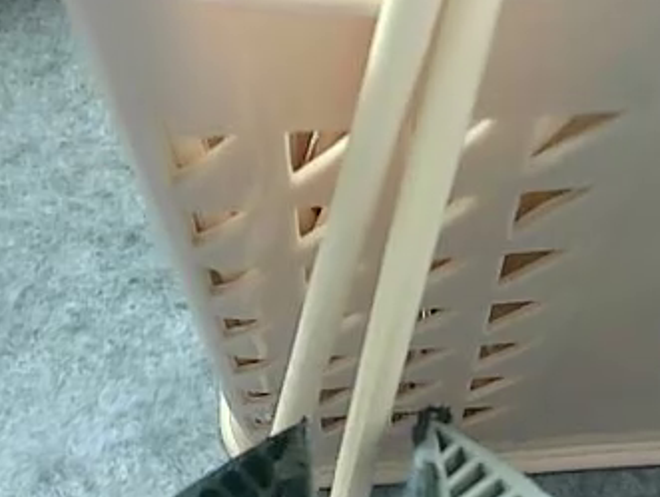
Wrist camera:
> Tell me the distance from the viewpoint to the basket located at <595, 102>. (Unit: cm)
approx. 10.8 centimetres
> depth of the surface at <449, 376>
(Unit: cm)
approx. 17.5 centimetres
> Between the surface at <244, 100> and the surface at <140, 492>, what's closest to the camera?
the surface at <244, 100>
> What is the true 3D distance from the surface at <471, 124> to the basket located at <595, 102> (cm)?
approx. 1.5 centimetres
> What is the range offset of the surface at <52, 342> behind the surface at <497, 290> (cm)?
approx. 10.2 centimetres
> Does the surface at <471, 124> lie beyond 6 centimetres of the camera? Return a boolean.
true
